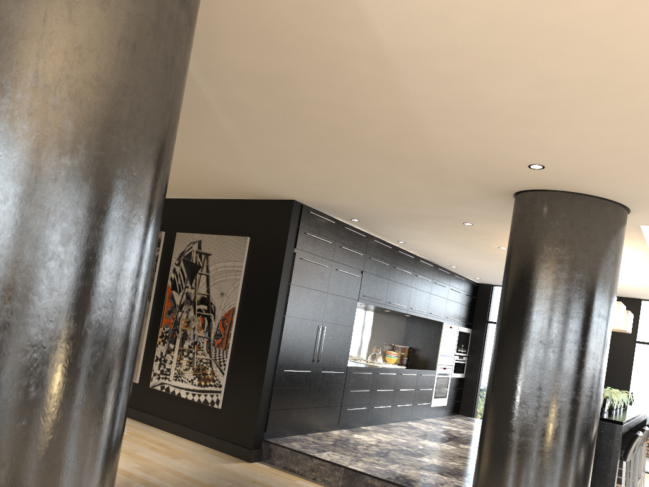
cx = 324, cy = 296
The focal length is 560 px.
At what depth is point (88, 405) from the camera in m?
1.10

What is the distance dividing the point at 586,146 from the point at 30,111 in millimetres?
2986

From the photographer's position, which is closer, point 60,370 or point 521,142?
point 60,370

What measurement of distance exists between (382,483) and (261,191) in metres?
3.05

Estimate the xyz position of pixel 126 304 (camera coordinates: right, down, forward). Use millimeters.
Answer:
(-410, 16, 1159)

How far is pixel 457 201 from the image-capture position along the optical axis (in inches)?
190

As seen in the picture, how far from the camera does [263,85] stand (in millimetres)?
3026

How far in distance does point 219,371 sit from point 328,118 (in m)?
3.46

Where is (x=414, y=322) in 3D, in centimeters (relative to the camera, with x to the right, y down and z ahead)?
(156, 44, 972)

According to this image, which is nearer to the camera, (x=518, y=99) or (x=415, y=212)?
(x=518, y=99)

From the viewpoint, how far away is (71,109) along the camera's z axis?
1017mm

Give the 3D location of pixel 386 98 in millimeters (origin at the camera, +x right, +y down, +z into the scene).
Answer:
(328, -1042, 2938)

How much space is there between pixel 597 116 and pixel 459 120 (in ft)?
2.26

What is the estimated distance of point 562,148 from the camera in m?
3.23

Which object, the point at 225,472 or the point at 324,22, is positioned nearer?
the point at 324,22

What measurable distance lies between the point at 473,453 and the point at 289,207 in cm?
379

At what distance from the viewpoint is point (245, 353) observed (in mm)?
5916

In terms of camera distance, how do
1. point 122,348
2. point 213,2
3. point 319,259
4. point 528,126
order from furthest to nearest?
point 319,259
point 528,126
point 213,2
point 122,348

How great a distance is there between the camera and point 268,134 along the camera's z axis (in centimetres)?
385

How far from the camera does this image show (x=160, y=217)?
4.17 ft

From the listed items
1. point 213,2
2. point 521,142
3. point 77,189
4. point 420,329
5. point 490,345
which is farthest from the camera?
point 490,345

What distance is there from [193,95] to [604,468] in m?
4.70

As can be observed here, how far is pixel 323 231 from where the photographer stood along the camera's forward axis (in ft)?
20.6
